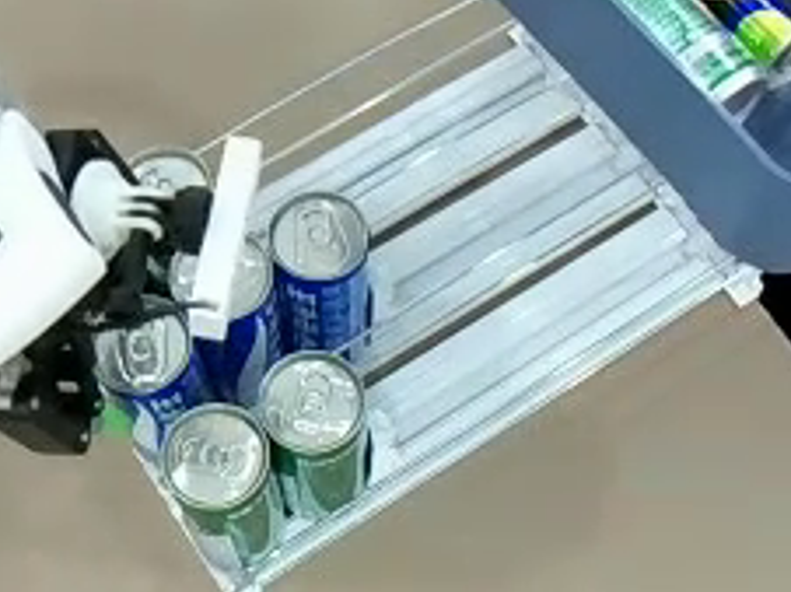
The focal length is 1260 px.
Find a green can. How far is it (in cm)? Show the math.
Position in the image: (313, 397)
Endpoints: (272, 442), (365, 426)
Size in the image = sqrt((365 - 272)**2 + (442 - 426)**2) = 94 px
Actual size ~ 4.4 cm
Depth = focal length * actual size / size in the image = 1260 * 4.4 / 94 = 59.0 cm
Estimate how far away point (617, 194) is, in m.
0.787
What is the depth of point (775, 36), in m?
0.528
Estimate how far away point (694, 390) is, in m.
0.743
